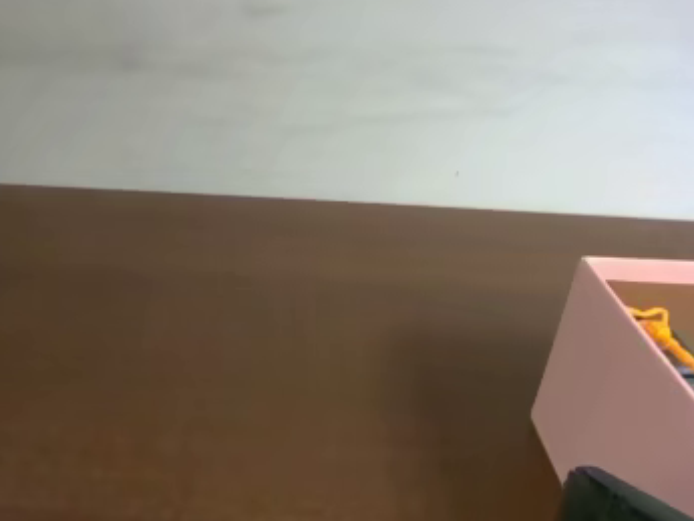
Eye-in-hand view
The scene depth at the point at (x=445, y=459) is 13.4 inches.
The scene depth at the point at (x=125, y=236) is 20.9 inches.
The scene depth at the point at (x=222, y=192) is 24.8 inches.
The scene depth at the point at (x=135, y=262) is 19.5 inches.
The scene depth at the point at (x=387, y=407) is 14.7 inches.
The scene depth at the point at (x=658, y=155) is 24.9 inches.
